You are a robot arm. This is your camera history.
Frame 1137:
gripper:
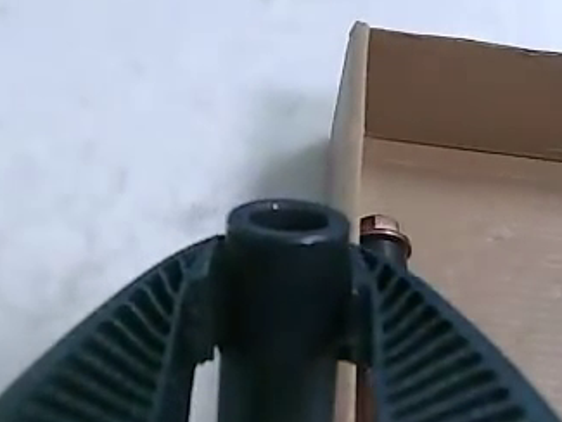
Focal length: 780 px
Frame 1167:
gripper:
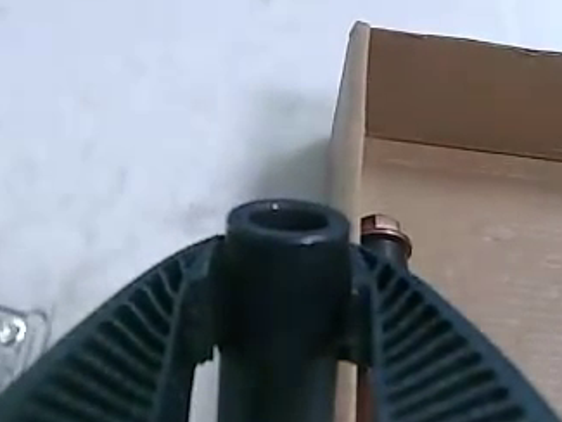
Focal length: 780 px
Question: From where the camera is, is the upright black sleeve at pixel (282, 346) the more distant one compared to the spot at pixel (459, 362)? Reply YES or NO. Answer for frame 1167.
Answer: YES

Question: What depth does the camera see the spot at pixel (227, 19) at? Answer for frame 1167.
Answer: It's 313 millimeters away.

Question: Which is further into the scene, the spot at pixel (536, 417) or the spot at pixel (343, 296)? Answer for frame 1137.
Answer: The spot at pixel (343, 296) is the farther one.

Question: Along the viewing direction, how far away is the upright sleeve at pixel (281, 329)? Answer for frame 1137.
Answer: 120 millimeters or so.

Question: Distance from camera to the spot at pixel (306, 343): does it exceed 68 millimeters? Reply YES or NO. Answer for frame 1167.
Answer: YES

